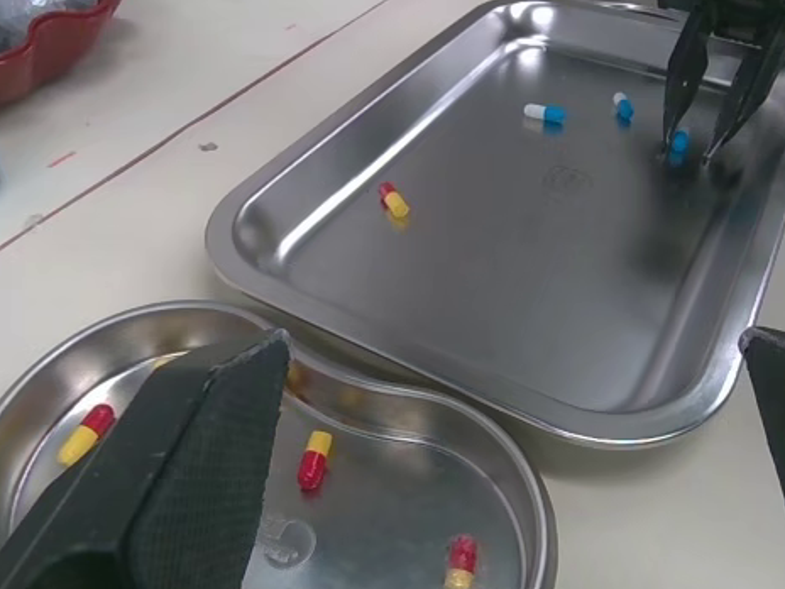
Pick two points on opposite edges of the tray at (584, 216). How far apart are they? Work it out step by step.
Actual size ≈ 20.8 cm
Endpoints: (315, 130), (768, 275)
Size in pixels = √((768 − 315)² + (275 − 130)²) = 476 px
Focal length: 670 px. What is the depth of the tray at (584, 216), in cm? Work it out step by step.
Distance from the camera = focal length × actual size / size in pixels = 670 × 20.8 / 476 = 29.3 cm
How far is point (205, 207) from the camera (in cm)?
30.6
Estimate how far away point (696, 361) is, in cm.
23.0
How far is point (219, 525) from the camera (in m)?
0.073
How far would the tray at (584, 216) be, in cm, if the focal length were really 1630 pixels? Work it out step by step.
Distance from the camera = focal length × actual size / size in pixels = 1630 × 20.8 / 476 = 71.2 cm
